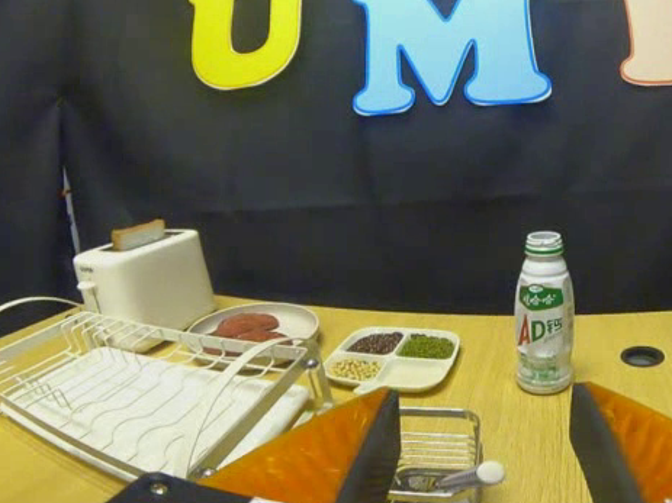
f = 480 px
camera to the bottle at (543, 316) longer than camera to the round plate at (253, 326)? no
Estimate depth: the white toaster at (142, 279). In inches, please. 25.6
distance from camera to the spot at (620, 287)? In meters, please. 0.693
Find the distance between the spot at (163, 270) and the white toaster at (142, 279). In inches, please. 1.8
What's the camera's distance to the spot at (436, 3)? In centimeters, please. 69.9
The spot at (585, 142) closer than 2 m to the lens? yes
